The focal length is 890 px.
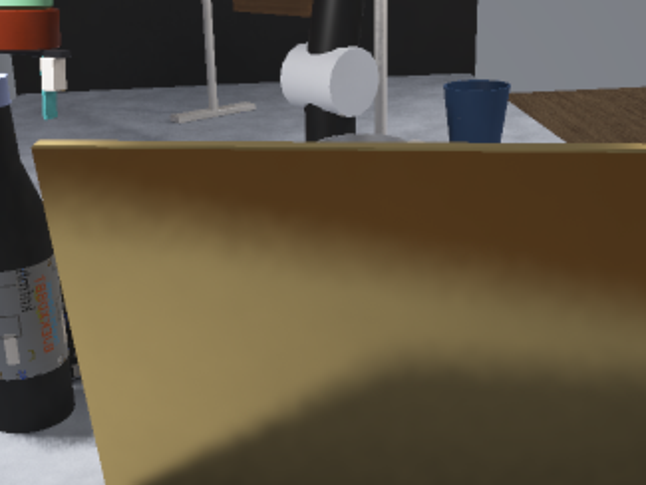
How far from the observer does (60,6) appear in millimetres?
1793

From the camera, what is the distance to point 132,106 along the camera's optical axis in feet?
5.479

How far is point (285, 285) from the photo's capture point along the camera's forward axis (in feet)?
1.368

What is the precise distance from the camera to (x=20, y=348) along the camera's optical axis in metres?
0.556

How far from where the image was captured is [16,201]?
0.535 m

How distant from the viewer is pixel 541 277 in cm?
39.4

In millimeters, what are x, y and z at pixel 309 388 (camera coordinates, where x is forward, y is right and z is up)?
(445, -7, -73)

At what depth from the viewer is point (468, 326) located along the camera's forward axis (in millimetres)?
412

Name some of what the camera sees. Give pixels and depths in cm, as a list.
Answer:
- cup (476,110): 114.8 cm
- bottle (8,271): 53.8 cm
- laptop (458,330): 41.4 cm

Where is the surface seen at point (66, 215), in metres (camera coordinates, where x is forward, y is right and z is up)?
(0.417, -0.123, 0.013)

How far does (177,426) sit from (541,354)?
0.630 ft

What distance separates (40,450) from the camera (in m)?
0.556
